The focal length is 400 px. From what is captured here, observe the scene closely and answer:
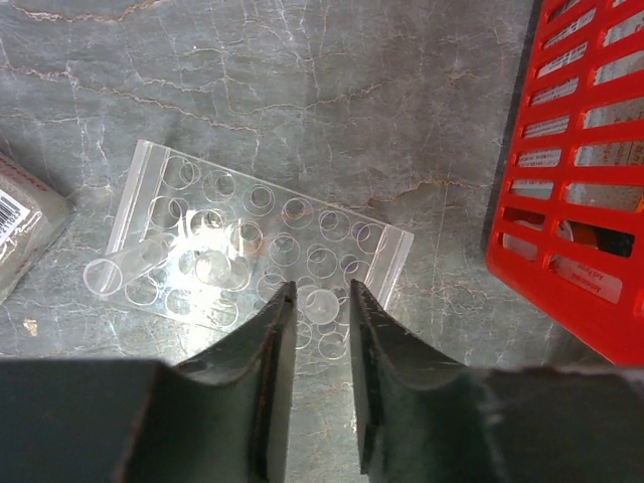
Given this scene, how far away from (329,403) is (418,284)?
0.291ft

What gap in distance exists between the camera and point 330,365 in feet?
0.764

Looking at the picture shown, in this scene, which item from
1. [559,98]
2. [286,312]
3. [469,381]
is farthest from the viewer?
[559,98]

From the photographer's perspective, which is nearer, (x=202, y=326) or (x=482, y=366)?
(x=202, y=326)

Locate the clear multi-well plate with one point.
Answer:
[253, 243]

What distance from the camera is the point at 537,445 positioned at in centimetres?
3.0

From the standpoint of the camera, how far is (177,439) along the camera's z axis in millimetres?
40

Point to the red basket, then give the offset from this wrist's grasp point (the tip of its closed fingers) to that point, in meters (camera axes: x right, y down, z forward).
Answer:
(574,171), offset (0.100, -0.048, 0.006)

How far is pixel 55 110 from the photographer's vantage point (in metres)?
0.195

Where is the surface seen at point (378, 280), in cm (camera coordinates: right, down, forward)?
(2.9, 2.2, 22.6)

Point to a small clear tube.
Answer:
(119, 270)

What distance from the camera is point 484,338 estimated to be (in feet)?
0.795

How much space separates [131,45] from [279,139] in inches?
3.37

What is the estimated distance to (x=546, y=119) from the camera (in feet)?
0.598

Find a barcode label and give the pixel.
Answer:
(7, 214)

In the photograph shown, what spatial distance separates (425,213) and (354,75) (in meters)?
0.085

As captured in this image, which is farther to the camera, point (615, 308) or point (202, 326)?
point (202, 326)

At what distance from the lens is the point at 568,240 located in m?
0.154

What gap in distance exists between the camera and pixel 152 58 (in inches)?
7.75

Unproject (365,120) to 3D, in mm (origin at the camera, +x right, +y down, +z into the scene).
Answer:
(20, -66, 214)

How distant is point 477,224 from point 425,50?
10.2 cm
